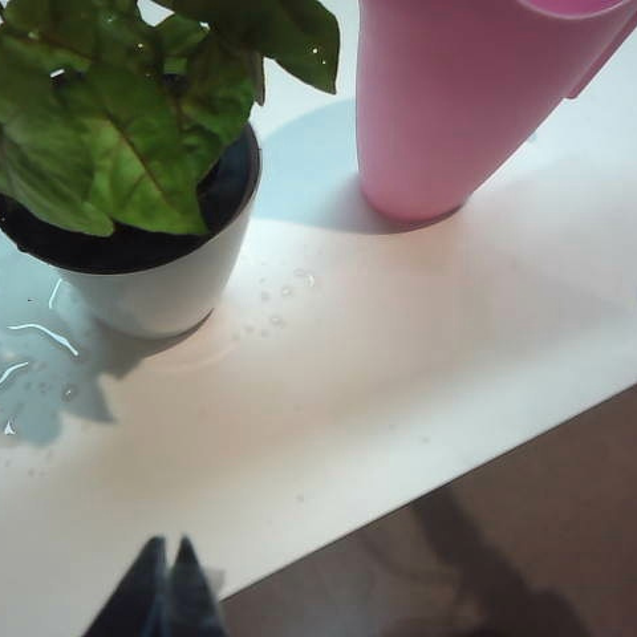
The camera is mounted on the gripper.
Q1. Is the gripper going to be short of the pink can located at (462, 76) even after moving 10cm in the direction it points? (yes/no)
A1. yes

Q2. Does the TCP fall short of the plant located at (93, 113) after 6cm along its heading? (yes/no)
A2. yes

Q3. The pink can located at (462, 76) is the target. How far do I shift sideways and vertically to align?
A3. Centering the claw on the pink can located at (462, 76) means moving it 12.1cm to the right and 4.0cm up.

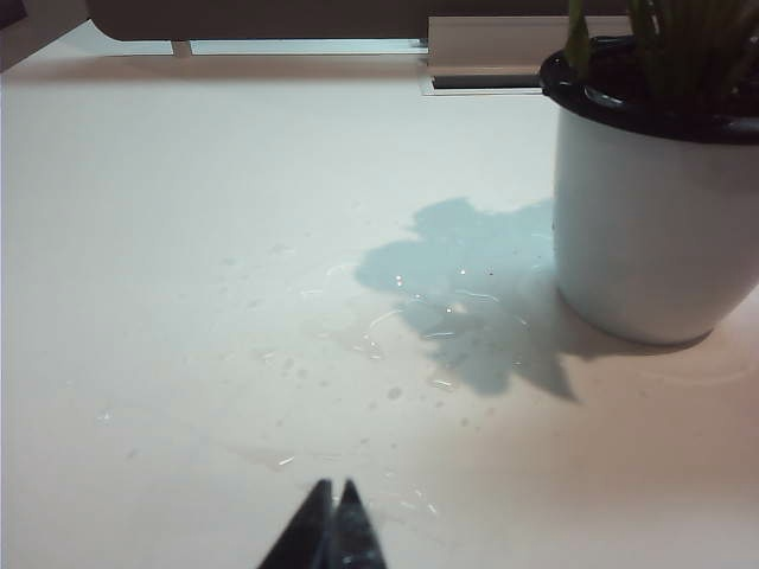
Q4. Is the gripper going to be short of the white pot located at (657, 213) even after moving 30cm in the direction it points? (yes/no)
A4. no

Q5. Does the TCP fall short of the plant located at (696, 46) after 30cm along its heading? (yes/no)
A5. no

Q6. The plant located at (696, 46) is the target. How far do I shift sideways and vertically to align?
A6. Centering the claw on the plant located at (696, 46) means moving it 13.3cm to the right and 5.8cm up.

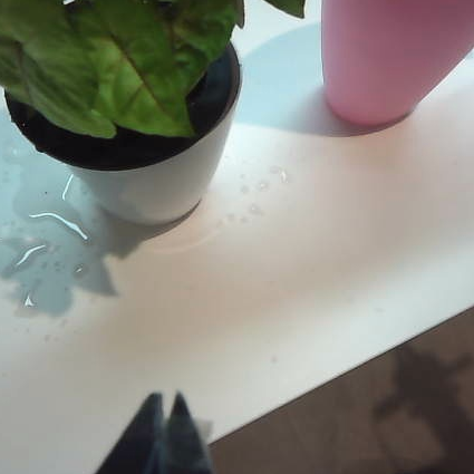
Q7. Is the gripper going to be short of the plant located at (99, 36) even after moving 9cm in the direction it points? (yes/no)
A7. yes

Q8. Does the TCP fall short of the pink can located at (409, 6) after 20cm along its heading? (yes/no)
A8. yes

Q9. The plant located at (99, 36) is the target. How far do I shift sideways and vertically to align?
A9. Centering the claw on the plant located at (99, 36) means moving it 3.6cm to the left and 4.4cm up.

